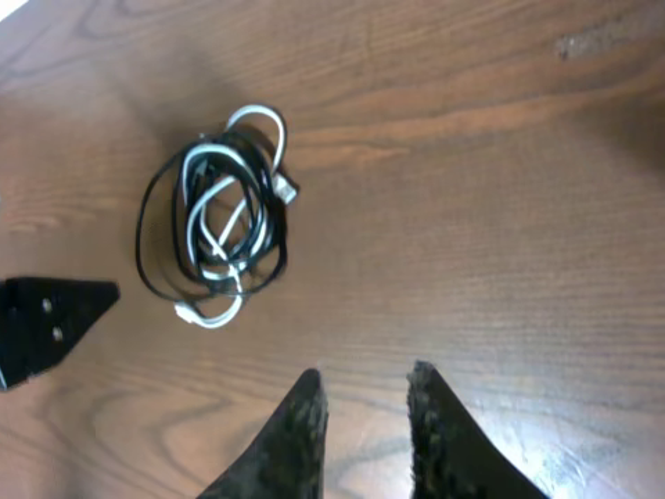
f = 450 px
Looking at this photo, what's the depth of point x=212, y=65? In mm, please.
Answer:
430
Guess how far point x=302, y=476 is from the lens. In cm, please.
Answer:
7.6
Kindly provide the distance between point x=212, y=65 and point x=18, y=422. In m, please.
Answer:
0.481
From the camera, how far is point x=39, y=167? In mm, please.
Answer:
597
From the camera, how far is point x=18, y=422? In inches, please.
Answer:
22.0
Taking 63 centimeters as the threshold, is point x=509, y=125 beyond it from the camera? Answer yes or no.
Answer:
No.
